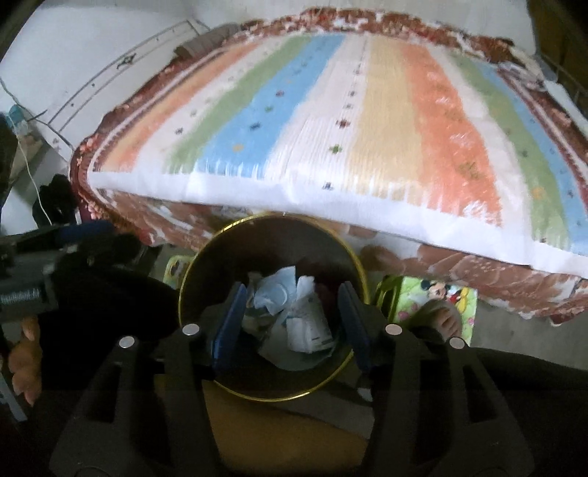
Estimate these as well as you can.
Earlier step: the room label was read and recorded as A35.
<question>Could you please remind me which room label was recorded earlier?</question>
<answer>The room label recorded earlier was A35.</answer>
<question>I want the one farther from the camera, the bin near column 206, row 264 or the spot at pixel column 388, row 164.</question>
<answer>bin near column 206, row 264</answer>
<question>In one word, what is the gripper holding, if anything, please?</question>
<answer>Nothing</answer>
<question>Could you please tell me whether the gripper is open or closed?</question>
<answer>Open</answer>
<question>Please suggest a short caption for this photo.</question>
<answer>Gripper over a bin beside a bed</answer>
